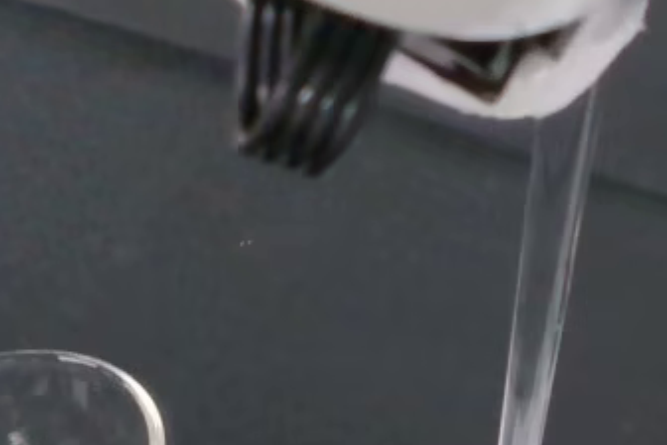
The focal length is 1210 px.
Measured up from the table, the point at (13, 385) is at 88 mm.
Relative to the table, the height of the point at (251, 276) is 0 mm.
